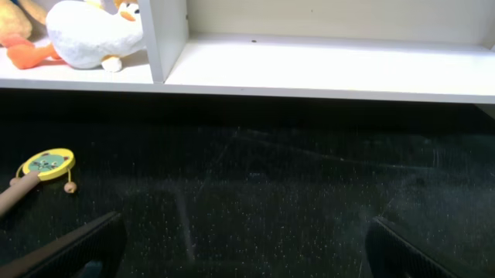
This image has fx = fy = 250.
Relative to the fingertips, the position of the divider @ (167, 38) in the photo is higher.
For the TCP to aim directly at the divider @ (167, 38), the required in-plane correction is 10.1 centimeters left and 3.8 centimeters up.
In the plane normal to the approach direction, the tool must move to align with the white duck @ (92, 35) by 17.7 centimeters left and 4.5 centimeters up.
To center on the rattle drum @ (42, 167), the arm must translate left.
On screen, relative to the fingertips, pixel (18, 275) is lower.
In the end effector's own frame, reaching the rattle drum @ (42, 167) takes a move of 23.6 centimeters left, 8.9 centimeters down and 16.1 centimeters forward.
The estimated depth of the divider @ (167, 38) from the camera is 30.7 centimeters.
